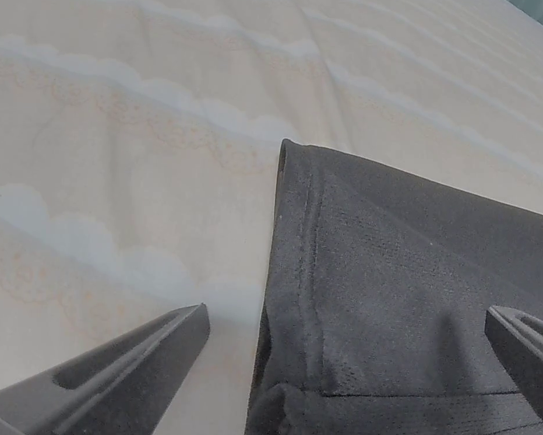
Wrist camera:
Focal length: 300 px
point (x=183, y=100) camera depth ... 14cm.
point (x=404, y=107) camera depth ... 18cm.
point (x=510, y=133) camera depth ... 20cm.
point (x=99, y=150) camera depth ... 12cm.
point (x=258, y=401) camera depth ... 9cm.
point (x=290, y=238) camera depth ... 12cm.
